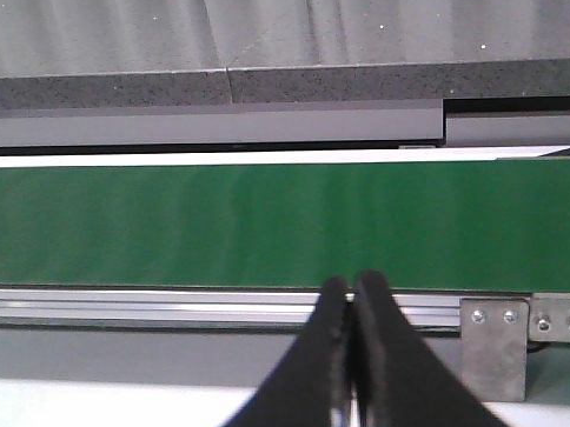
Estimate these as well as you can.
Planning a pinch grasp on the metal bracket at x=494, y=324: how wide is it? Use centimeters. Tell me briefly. The breadth of the metal bracket at x=494, y=324 is about 3.1 centimeters.
